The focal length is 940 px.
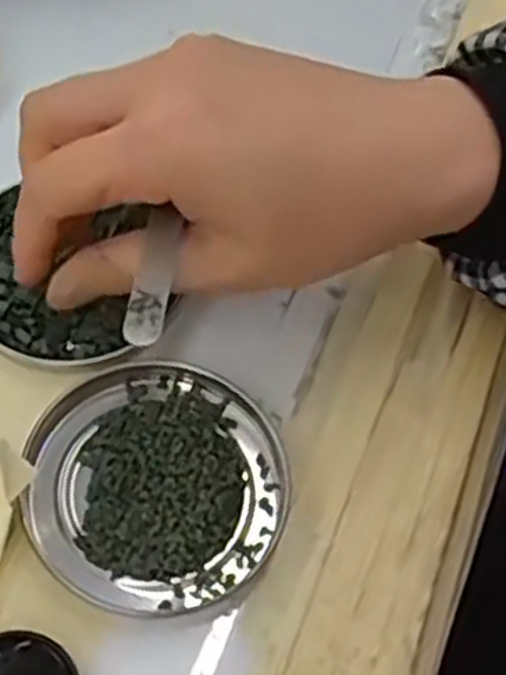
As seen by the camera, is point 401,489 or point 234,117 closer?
point 234,117

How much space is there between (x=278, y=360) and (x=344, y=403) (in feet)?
0.084

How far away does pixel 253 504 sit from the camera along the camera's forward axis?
0.291m

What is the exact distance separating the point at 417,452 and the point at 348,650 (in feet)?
0.226

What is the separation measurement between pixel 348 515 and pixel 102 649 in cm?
8.5

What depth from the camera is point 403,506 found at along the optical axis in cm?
30.0

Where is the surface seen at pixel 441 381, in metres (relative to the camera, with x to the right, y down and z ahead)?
(0.062, 0.015, 0.321)

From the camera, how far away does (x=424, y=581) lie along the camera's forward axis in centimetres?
28.6

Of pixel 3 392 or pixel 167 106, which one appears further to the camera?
pixel 3 392

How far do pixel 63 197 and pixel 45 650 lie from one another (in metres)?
0.127

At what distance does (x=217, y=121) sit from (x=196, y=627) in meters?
0.142

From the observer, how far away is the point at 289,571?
0.282m

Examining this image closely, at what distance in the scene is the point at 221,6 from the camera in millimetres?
409

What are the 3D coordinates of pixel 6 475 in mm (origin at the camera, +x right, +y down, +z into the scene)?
(-68, 38, 254)

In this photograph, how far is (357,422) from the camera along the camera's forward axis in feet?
1.020

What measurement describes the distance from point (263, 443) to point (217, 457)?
17 mm

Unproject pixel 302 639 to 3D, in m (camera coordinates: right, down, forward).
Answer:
(0.014, 0.086, 0.273)

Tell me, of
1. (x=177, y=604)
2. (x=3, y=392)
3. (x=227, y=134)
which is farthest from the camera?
(x=3, y=392)

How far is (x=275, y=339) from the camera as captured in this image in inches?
12.63

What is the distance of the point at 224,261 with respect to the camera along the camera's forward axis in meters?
0.272

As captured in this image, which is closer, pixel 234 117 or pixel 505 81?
pixel 234 117

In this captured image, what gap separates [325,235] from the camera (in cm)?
26.3

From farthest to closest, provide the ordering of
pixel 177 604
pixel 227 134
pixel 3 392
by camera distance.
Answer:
1. pixel 3 392
2. pixel 177 604
3. pixel 227 134
